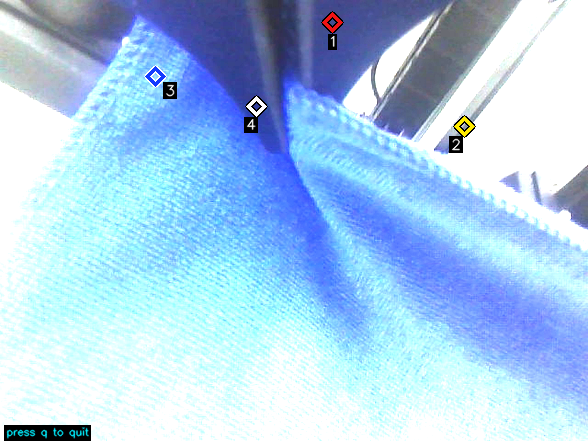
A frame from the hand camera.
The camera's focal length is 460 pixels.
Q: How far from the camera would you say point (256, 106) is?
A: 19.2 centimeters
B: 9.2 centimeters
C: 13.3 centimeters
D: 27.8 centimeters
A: B
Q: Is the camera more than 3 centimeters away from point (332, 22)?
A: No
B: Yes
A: B
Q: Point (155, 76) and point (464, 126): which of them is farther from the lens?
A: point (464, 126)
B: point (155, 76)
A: A
